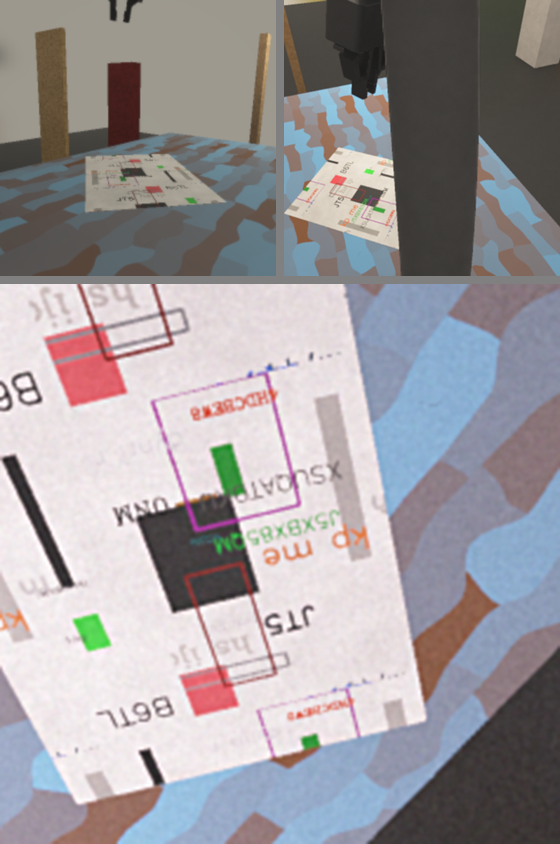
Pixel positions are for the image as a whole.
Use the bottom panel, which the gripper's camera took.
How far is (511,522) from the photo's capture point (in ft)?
1.30

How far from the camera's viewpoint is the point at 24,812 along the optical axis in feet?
1.52

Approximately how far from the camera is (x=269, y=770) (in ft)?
1.51

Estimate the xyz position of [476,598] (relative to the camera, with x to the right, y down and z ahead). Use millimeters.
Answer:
(105, 18, 415)

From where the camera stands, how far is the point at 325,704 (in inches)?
17.33

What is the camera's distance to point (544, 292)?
0.35 m

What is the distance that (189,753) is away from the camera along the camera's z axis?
1.478 feet

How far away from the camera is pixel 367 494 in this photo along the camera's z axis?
386 millimetres

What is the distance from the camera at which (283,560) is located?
1.309ft

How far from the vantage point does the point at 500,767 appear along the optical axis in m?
1.61
